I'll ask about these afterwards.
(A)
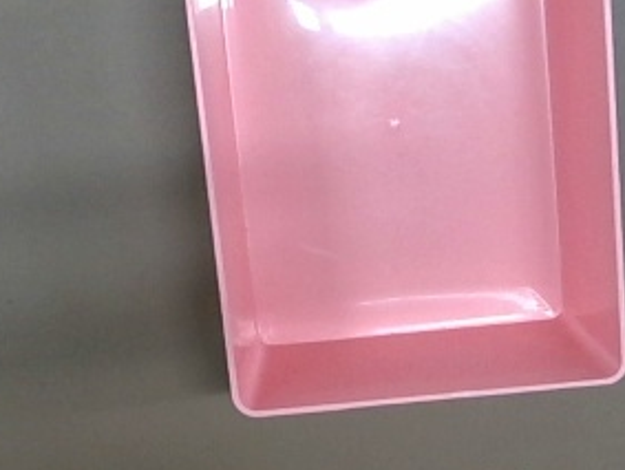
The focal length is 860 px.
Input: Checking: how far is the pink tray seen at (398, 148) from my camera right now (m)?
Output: 0.595 m.
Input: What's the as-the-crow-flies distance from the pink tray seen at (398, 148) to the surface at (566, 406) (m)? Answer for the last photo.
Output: About 0.227 m, straight-line.
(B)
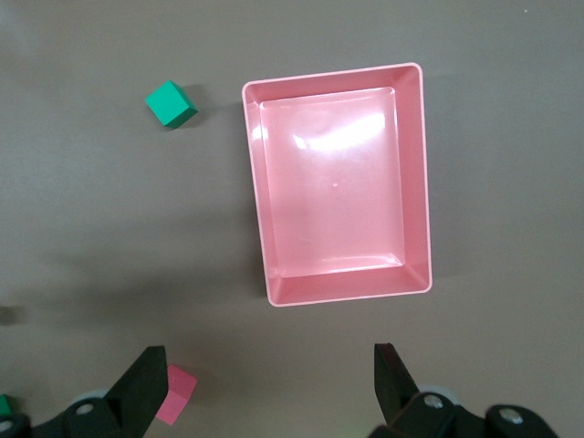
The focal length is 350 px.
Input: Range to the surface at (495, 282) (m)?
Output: Maybe 0.610 m.
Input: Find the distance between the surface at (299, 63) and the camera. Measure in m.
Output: It's about 0.556 m away.
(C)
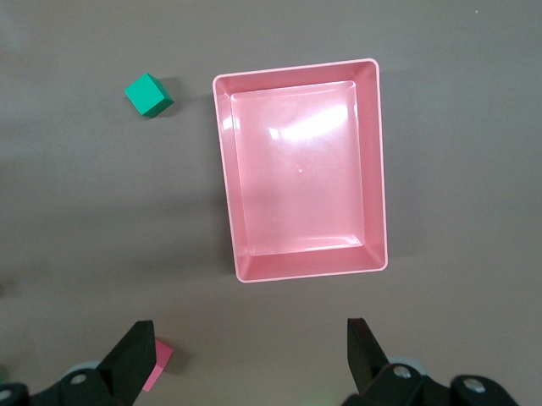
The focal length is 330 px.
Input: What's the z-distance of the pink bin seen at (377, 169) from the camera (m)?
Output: Looks like 0.508 m.
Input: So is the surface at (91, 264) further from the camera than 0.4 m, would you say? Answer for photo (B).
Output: Yes
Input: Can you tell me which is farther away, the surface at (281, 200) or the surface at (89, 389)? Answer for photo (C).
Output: The surface at (281, 200), it's more distant.
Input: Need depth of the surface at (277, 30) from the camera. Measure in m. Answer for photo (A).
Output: The depth is 0.578 m.
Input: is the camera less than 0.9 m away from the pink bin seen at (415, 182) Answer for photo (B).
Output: Yes
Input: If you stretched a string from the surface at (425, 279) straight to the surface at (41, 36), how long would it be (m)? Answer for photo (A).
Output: I get 0.318 m.
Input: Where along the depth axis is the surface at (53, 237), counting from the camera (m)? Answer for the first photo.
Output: 0.607 m, roughly.
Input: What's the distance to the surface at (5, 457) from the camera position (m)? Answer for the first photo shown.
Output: Roughly 0.642 m from the viewpoint.
